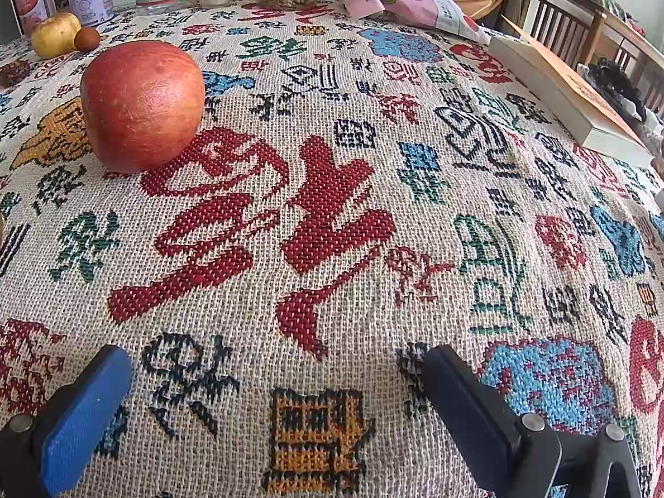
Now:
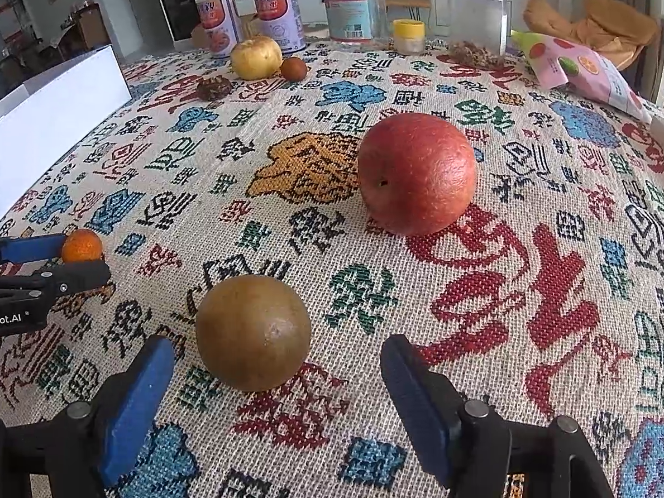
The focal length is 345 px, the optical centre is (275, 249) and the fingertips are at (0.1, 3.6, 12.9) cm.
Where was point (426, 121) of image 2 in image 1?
[129, 47]
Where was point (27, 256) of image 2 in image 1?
out of view
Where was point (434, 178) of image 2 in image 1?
[125, 99]
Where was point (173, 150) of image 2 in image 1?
out of view
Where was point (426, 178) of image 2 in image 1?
[115, 100]
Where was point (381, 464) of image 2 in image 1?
[103, 427]
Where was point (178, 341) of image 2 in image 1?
out of view
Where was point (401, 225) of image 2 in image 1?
[115, 160]
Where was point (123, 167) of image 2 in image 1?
out of view
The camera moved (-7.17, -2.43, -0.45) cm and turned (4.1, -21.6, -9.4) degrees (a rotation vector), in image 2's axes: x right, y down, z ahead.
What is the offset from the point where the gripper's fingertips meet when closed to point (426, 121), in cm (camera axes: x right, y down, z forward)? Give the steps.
Match in image 1: (129, 47)
Lens distortion: too large to triangulate
Depth ≈ 14.9 cm
Right of the camera ≈ 7.5 cm
Down from the camera ≈ -6.3 cm
From the fingertips = (right, down, depth) - fingertips = (7.5, -6.3, 14.9) - (0.1, 3.6, 12.9) = (7.4, -9.9, 2.0) cm
Between the fingers? no
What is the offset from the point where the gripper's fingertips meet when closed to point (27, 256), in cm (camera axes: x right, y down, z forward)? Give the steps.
Match in image 1: out of view, so can't triangulate
Depth ≈ 20.8 cm
Right of the camera ≈ -18.5 cm
Down from the camera ≈ 0.5 cm
From the fingertips = (right, down, depth) - fingertips = (-18.5, 0.5, 20.8) - (0.1, 3.6, 12.9) = (-18.6, -3.1, 7.9) cm
Between the fingers? no
